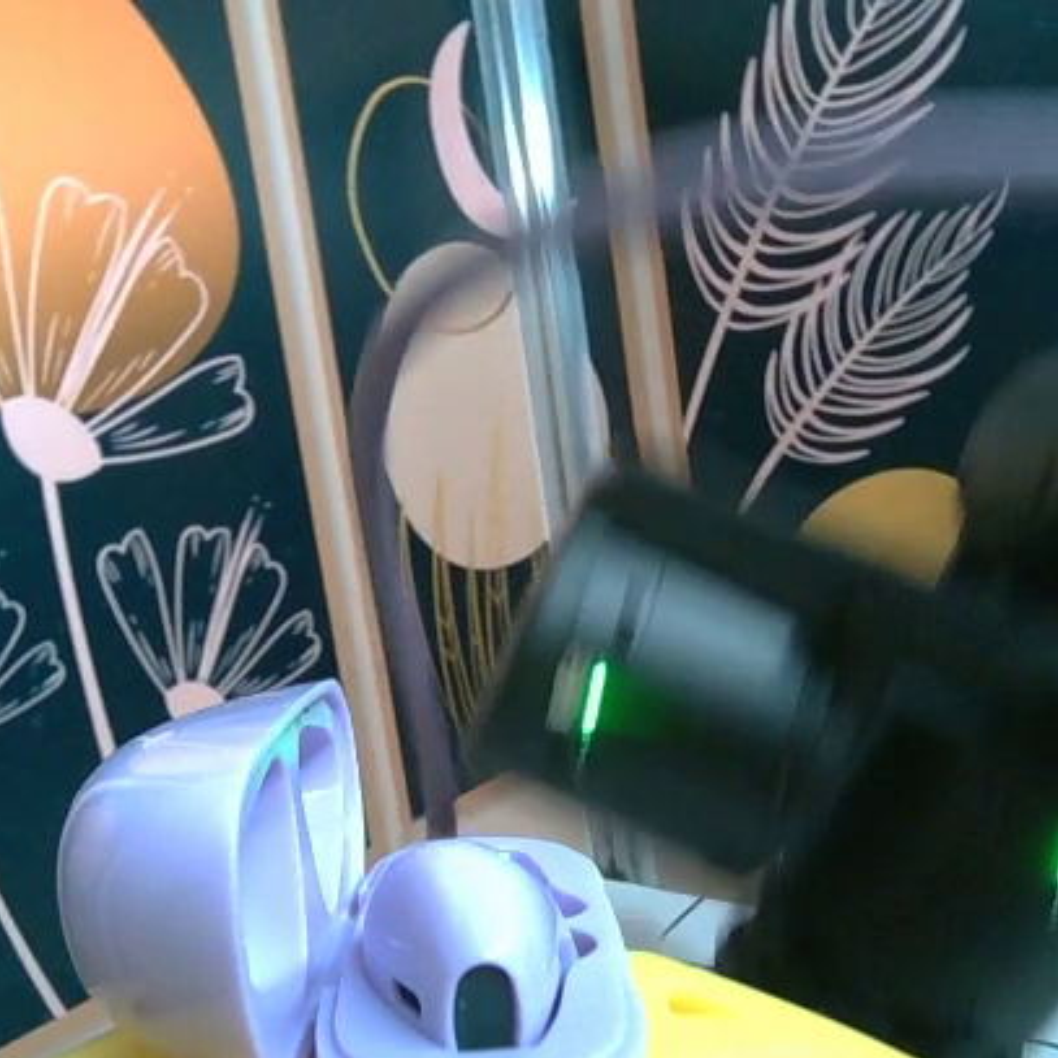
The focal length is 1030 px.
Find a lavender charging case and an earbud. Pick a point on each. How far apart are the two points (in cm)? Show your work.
Lavender charging case: pixel (232, 934), depth ≈ 6.3 cm
Earbud: pixel (464, 890), depth ≈ 6.7 cm
Difference across the image ≈ 1.4 cm
Depth difference = 6.7 - 6.3 = 0.4 cm
Distance = √(difference across the image² + depth difference²) = √(1.4² + 0.4²) = 1.5 cm
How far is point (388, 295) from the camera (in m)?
0.73
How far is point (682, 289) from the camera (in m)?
0.79
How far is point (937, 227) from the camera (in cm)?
66.5
